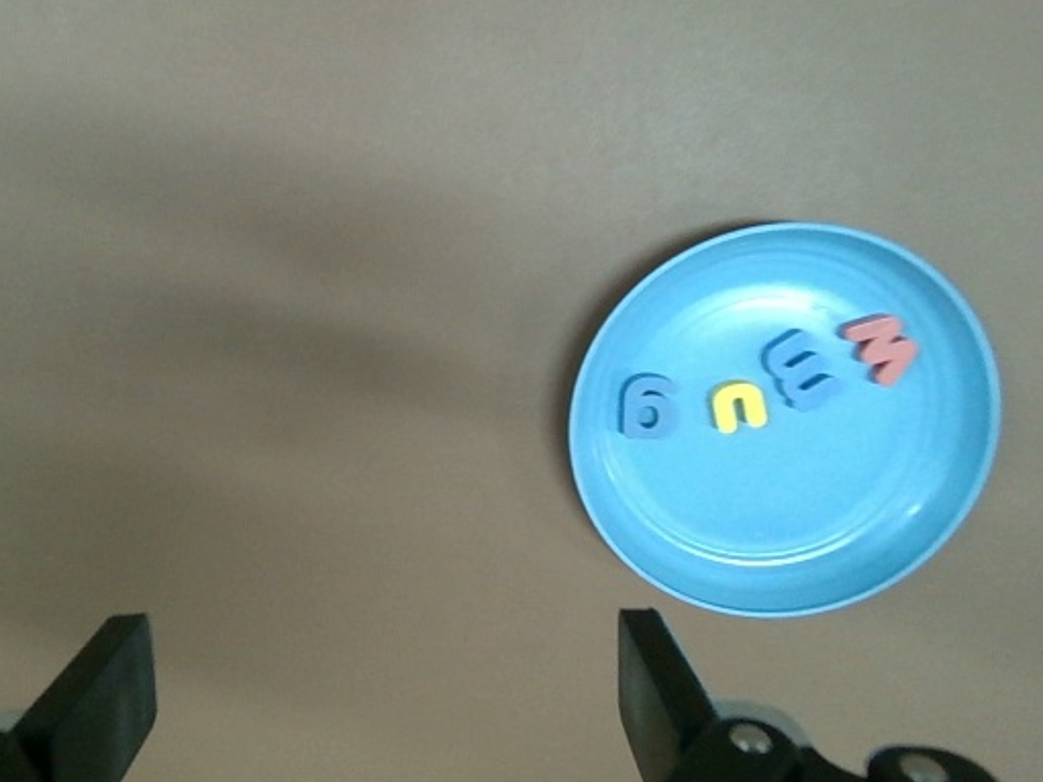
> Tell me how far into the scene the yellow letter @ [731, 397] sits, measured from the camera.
38.0 cm
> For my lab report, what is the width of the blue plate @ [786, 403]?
19.4 cm
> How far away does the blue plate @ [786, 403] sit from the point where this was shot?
38.4 cm
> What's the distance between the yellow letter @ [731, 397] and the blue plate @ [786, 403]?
2.9 cm
